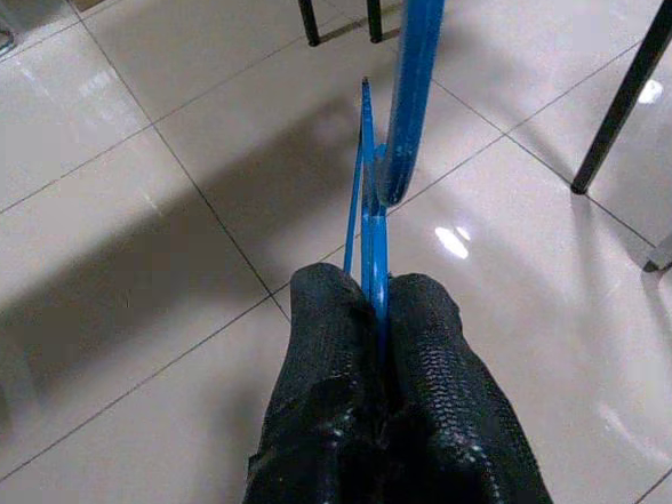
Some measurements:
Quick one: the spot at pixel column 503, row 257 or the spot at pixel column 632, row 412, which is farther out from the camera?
the spot at pixel column 503, row 257

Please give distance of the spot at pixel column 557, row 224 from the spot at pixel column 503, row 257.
~12.4 centimeters

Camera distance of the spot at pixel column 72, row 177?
~103.6 centimeters

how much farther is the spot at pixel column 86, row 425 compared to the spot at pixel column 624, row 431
~12.2 centimeters

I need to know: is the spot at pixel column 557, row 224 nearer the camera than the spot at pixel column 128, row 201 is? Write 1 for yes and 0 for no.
1

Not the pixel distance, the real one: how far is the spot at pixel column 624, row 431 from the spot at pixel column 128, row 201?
~98.1 centimeters

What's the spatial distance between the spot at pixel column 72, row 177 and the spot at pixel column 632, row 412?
~116.0 centimeters

